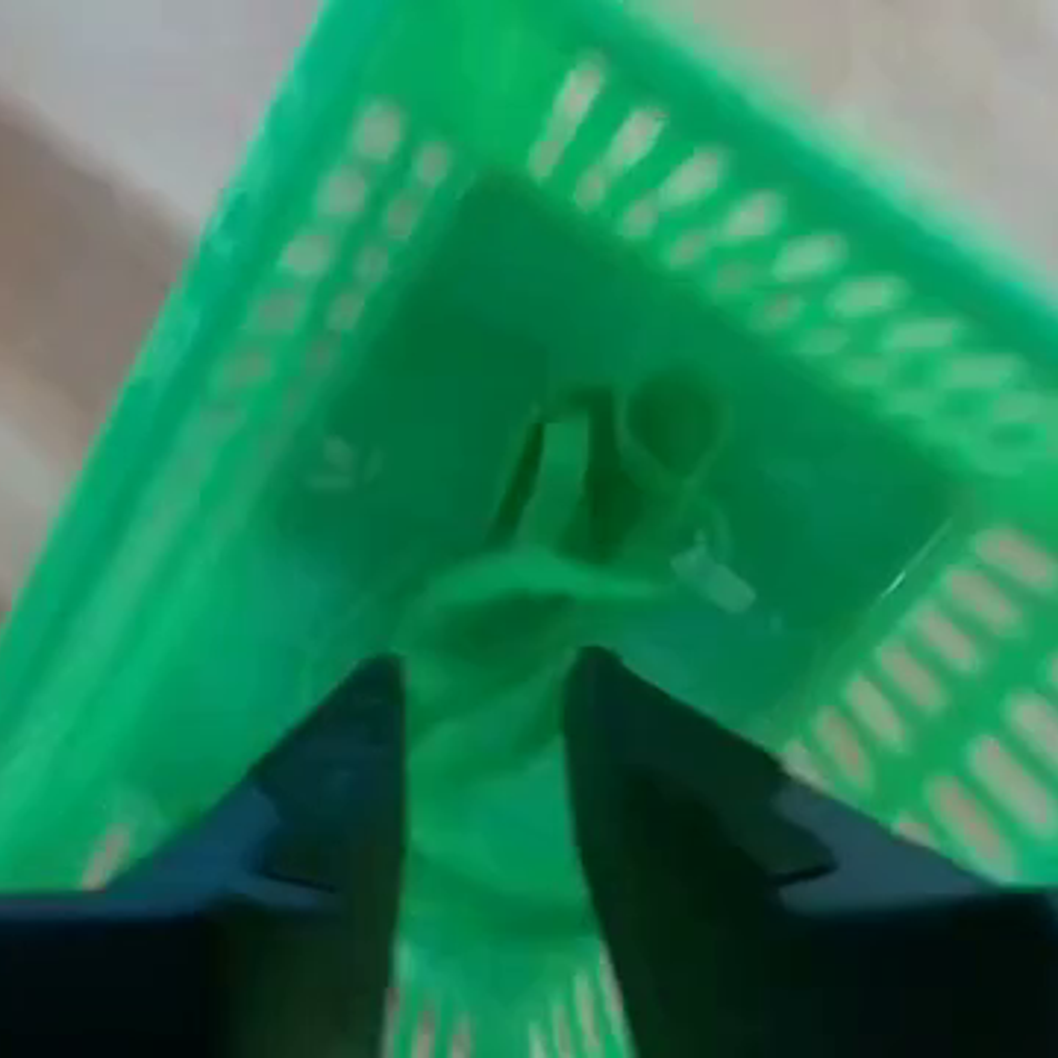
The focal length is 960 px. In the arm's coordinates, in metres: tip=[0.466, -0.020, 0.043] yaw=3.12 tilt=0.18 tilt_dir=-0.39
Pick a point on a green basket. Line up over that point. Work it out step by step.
Green basket: at (991, 612)
Going straight down, the gripper lands at: (519, 586)
Error right in the image: about 0.062 m
Error up in the image: about 0.002 m
Image right, in the arm's axes = (cos(yaw), sin(yaw)) = (cos(3.12), sin(3.12)) = (-1.000, 0.022)
Image up, in the arm's axes = (-sin(yaw), cos(yaw)) = (-0.022, -1.000)
Move = error right * image right + error up * image up = 0.062 * (-1.000, 0.022) + 0.002 * (-0.022, -1.000) = (-0.062, -0.001) m
Target = tip + move = (0.466, -0.020) + (-0.062, -0.001) = (0.404, -0.021) m
Distance to move = sqrt((-0.062)^2 + (-0.001)^2) = 0.062 m
Already lined up (within 0.02 m)? 0.062 >= 0.02, so no
